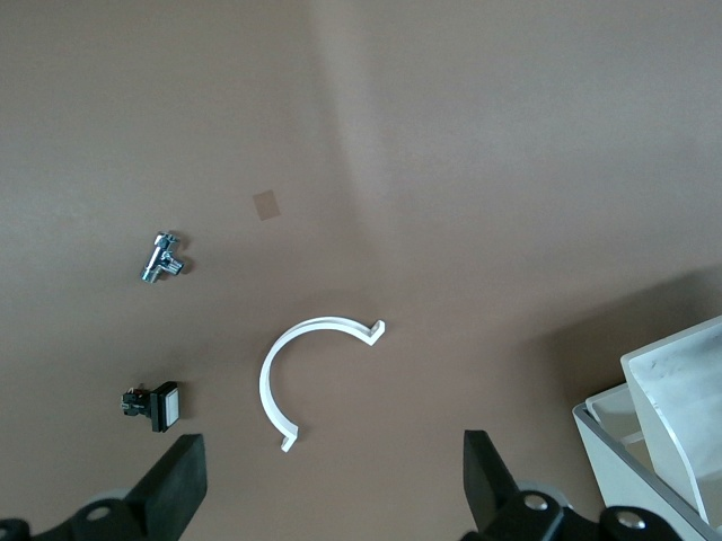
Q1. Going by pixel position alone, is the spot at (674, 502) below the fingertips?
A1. Yes.

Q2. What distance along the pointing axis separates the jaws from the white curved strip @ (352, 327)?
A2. About 0.351 m along the axis.

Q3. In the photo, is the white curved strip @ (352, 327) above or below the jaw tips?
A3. The white curved strip @ (352, 327) appears above the jaw tips in the photo.

